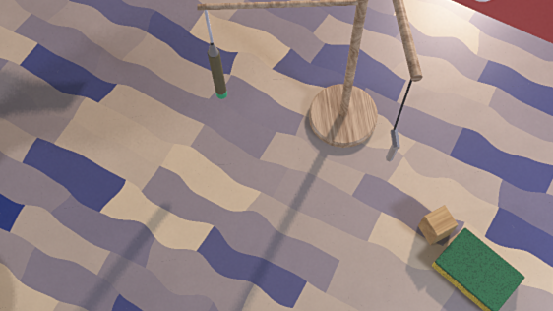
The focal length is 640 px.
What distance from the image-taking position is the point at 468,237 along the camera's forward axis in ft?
2.882

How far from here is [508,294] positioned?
0.845 meters

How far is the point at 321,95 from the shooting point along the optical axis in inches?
38.83

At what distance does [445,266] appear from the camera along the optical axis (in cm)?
86.3

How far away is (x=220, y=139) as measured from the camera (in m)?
0.975

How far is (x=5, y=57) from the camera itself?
1.040m

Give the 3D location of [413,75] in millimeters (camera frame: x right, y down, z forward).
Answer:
(109, -64, 507)

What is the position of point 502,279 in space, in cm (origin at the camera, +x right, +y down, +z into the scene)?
(30.7, 16.8, 85.4)

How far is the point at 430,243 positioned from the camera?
0.897 meters

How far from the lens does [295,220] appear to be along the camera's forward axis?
3.022ft

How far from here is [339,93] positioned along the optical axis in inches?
38.89
